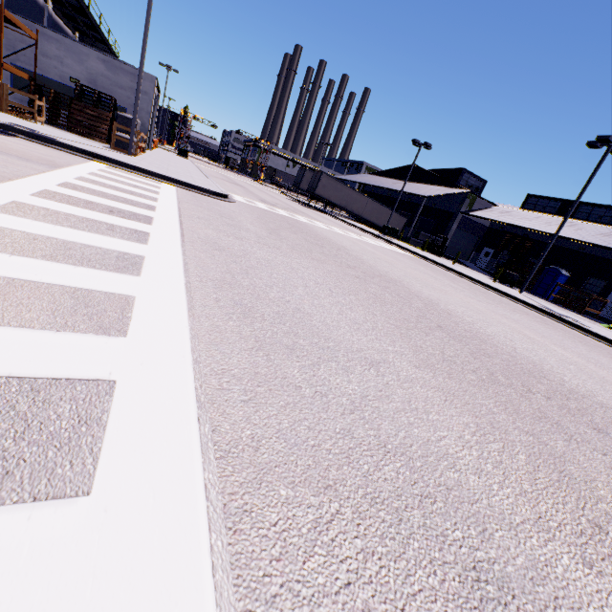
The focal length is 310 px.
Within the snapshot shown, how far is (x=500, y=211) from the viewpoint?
36531mm

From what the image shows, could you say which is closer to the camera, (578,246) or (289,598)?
(289,598)

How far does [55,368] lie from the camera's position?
2.02 meters

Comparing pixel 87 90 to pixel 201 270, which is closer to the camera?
pixel 201 270

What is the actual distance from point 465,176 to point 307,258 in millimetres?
40141

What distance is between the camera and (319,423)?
2.41m

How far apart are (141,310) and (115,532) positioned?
83.2 inches

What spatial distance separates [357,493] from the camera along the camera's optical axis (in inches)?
75.7

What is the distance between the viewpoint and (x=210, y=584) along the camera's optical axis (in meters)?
1.27

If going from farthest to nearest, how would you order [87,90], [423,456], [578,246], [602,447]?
[578,246], [87,90], [602,447], [423,456]

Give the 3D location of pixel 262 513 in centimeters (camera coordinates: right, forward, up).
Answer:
(-23, 161, -109)

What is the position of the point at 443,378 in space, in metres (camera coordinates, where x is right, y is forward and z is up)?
(1.81, 4.04, -0.95)

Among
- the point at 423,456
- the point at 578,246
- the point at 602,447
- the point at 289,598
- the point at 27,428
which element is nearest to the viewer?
the point at 289,598

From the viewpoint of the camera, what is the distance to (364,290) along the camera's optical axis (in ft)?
23.6

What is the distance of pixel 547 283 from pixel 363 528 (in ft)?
114

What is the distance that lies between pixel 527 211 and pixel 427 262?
2350 centimetres

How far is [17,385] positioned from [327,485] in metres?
1.95

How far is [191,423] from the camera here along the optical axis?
6.53 ft

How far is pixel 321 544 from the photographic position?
157cm

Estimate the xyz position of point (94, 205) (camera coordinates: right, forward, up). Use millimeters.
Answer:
(-4126, 5961, 1965)

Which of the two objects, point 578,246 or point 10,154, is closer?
point 10,154

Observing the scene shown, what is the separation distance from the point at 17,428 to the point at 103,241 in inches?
138

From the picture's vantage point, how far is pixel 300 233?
497 inches
